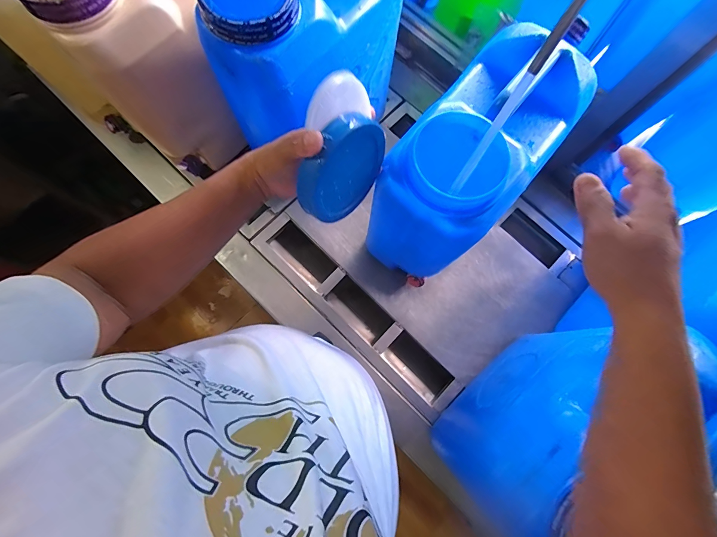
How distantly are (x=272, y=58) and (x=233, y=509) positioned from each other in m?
0.492

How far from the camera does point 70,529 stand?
0.514ft

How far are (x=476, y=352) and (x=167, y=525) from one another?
70.3cm

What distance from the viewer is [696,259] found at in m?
0.522

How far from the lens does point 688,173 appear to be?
675 millimetres

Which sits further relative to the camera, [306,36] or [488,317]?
[488,317]

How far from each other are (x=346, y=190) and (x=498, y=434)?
38.4 cm

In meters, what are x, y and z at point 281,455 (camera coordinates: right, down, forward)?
(-0.057, 0.138, 0.257)

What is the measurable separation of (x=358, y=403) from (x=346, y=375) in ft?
0.112

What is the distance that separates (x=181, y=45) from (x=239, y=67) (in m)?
0.160

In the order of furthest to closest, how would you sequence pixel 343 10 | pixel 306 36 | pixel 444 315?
pixel 444 315 → pixel 343 10 → pixel 306 36

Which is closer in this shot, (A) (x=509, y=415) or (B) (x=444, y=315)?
(A) (x=509, y=415)

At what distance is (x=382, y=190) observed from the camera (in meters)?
0.498

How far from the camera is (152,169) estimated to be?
922 millimetres

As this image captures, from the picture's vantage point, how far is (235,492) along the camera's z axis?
0.221 metres

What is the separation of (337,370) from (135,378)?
0.679ft

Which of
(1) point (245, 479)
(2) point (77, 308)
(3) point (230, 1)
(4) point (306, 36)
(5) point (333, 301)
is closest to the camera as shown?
(1) point (245, 479)

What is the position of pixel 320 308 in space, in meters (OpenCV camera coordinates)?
(-0.085, 0.090, 0.784)

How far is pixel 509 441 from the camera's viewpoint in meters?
0.441

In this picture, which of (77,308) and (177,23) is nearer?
(77,308)

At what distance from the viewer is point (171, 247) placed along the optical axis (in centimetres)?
36.7

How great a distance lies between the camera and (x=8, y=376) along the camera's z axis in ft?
0.660

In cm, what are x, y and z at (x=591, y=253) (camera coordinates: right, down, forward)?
(18.1, -1.2, 27.1)
